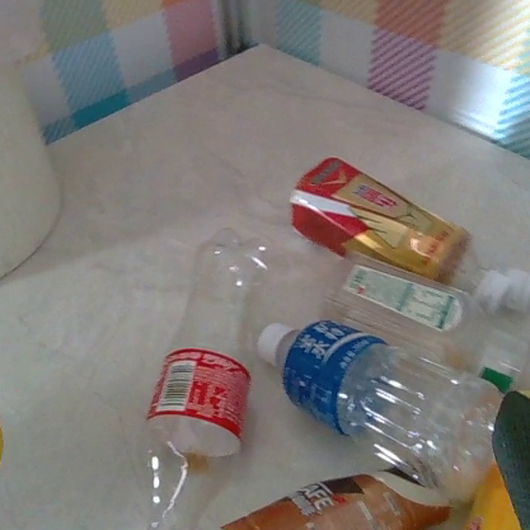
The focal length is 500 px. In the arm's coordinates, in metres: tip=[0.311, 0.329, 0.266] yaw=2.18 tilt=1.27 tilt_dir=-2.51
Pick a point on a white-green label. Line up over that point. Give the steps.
White-green label: at (436, 308)
Going straight down, the gripper lands: below the picture
Offset right in the picture ~ 0.116 m
Offset up in the picture ~ 0.164 m
Picture right, in the arm's axes = (cos(yaw), sin(yaw)) = (cos(2.18), sin(2.18)) = (-0.572, 0.820)
Picture up, in the arm's axes = (-sin(yaw), cos(yaw)) = (-0.820, -0.572)
Move = offset right * picture right + offset up * picture up = 0.116 * (-0.572, 0.820) + 0.164 * (-0.820, -0.572) = (-0.201, 0.001) m
Goal = tip + move = (0.311, 0.329) + (-0.201, 0.001) = (0.110, 0.330) m
Length of the move = sqrt((-0.201)**2 + 0.001**2) = 0.201 m
Lined up before the move (within 0.02 m)? 0.201 >= 0.02, so no
